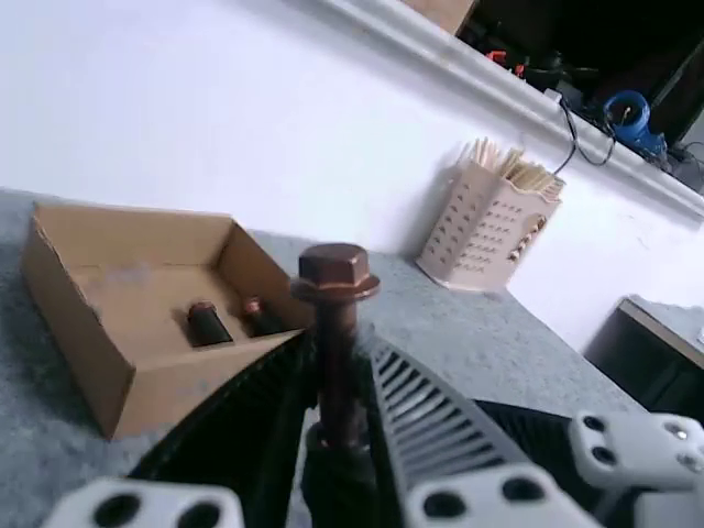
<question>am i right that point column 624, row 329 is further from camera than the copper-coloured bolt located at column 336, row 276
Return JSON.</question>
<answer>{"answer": true}</answer>
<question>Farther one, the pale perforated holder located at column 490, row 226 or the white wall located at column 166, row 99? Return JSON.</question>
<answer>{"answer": "pale perforated holder"}</answer>
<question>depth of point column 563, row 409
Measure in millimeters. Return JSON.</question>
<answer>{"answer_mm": 499}</answer>
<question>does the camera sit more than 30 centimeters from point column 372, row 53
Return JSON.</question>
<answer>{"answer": true}</answer>
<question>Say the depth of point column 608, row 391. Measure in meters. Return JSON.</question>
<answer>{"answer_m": 0.593}</answer>
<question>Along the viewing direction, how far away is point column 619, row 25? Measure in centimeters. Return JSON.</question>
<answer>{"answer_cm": 105.3}</answer>
